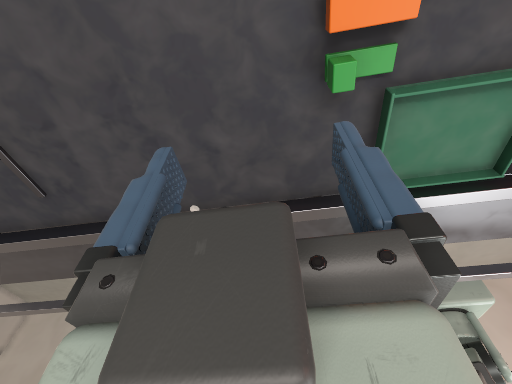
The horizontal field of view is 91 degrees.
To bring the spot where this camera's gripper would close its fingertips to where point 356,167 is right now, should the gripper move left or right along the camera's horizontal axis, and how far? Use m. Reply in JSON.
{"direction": "right", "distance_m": 0.045}

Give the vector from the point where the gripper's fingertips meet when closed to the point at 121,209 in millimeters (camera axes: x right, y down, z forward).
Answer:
(-59, 31, -43)

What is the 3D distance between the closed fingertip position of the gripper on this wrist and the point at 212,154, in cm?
29.3

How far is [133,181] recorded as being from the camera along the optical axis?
0.129m

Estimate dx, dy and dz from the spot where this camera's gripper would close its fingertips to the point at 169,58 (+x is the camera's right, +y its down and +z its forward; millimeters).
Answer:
(-114, -154, 180)

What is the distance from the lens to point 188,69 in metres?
0.345

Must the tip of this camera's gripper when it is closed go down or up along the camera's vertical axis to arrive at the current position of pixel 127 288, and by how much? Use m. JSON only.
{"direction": "down", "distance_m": 0.050}

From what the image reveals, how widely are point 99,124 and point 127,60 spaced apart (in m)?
0.119

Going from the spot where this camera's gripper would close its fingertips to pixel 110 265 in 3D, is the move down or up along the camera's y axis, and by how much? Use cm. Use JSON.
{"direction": "down", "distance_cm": 4.6}

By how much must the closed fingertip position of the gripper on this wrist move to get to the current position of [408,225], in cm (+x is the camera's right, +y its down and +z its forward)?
(5.1, 3.4, -7.5)

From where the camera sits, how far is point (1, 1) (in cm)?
29.5

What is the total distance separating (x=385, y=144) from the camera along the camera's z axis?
0.420 m

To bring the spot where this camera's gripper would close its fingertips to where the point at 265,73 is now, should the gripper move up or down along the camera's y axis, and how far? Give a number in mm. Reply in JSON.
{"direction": "up", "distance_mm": 141}

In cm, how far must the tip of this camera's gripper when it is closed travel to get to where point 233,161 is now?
29.4

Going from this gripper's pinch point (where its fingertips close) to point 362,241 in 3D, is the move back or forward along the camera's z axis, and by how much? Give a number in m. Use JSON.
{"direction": "back", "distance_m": 0.086}

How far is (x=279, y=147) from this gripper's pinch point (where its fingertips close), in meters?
0.279

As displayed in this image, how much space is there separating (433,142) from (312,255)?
45.6cm

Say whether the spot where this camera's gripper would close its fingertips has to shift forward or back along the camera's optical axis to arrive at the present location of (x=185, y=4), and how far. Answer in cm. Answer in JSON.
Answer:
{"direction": "forward", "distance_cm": 14.1}

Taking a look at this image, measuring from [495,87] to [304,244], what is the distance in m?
0.463

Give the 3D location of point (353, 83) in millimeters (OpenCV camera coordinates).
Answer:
(120, -134, 311)
